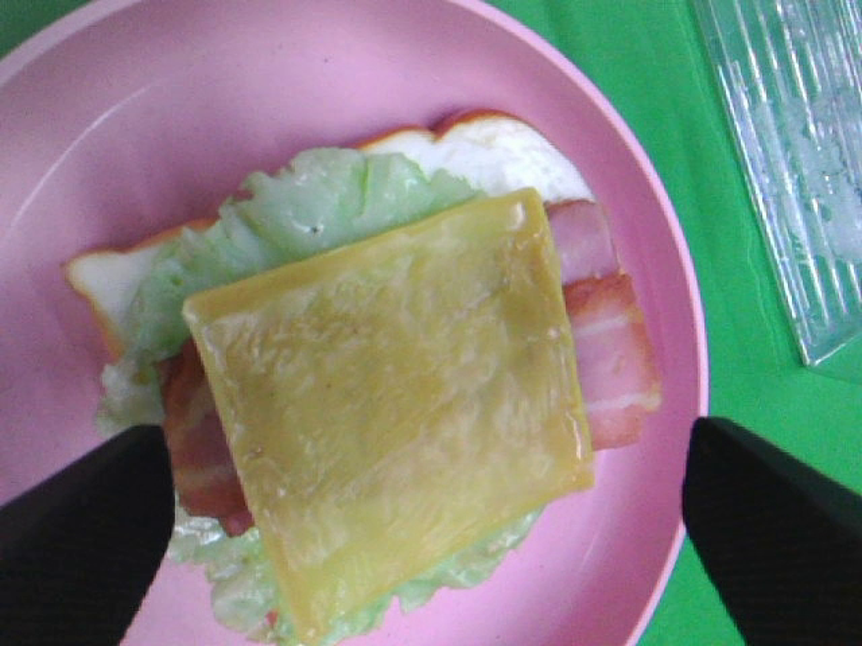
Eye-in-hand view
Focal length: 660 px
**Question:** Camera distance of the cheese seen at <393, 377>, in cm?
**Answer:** roughly 14.9 cm

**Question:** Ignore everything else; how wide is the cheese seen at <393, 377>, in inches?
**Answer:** roughly 3.3 in

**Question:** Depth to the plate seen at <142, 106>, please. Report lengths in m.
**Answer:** roughly 0.152 m

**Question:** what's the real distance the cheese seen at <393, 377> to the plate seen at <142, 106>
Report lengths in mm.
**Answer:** roughly 84 mm

